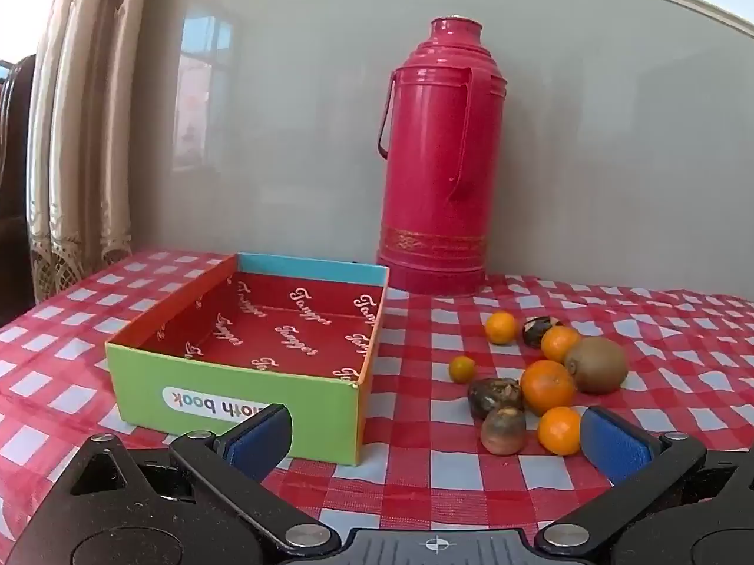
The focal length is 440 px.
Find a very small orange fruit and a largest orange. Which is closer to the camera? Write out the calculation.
Very small orange fruit: at (560, 425), depth ≈ 26.8 cm
Largest orange: at (547, 383), depth ≈ 30.3 cm
Compare the depths: 26.8 < 30.3
Closer to the camera: very small orange fruit
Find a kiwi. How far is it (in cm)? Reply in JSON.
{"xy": [596, 362], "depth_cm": 34.8}
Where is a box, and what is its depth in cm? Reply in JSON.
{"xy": [262, 330], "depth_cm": 39.9}
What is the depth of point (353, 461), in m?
0.242
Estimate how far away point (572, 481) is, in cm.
24.5
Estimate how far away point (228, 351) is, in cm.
34.9
